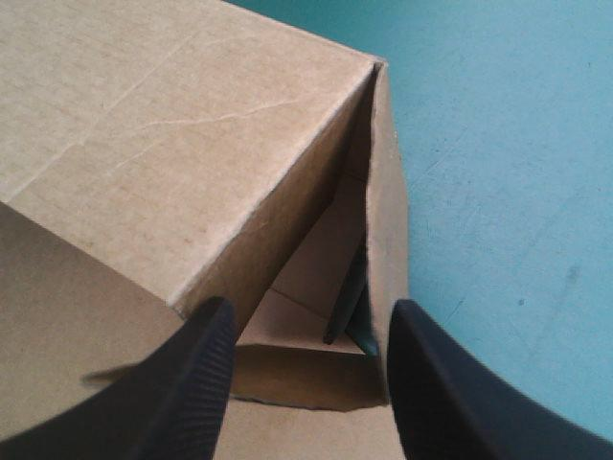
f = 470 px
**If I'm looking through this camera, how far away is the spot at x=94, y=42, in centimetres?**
Roughly 15.6 centimetres.

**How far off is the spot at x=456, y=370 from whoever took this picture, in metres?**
Approximately 0.086 metres.

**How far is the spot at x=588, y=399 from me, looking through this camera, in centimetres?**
Somewhere near 29.6 centimetres.

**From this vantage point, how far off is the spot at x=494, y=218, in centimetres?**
The depth is 32.3 centimetres.

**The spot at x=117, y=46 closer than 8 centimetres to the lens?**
No.

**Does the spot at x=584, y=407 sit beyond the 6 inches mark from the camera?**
Yes.

